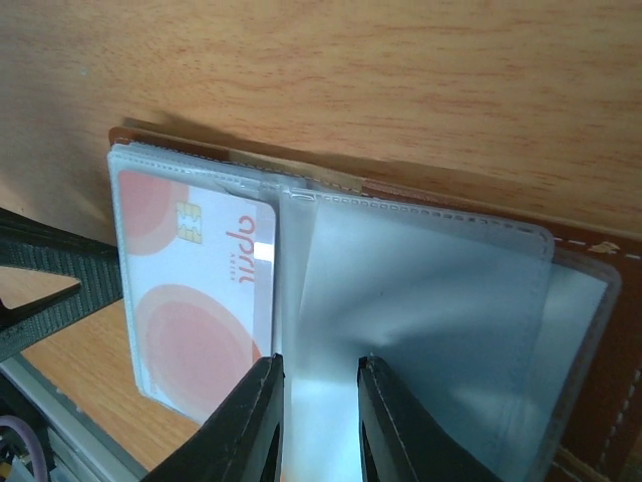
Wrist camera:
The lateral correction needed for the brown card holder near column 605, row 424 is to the right.
